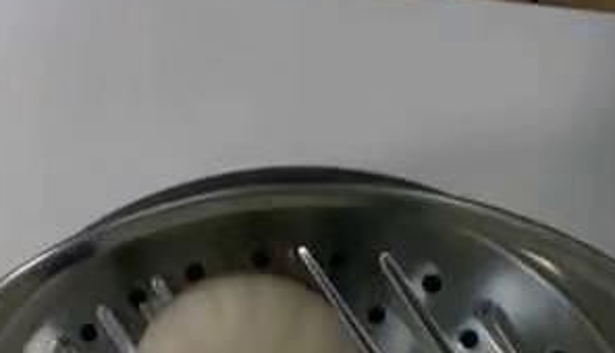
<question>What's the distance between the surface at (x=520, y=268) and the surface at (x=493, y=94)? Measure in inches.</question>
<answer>7.1 inches</answer>
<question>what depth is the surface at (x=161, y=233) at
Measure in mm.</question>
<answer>236 millimeters</answer>
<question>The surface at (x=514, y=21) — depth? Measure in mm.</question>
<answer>412 millimeters</answer>
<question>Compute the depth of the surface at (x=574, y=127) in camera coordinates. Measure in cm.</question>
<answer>41.5 centimeters</answer>
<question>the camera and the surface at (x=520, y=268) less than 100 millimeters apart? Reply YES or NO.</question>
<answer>NO</answer>
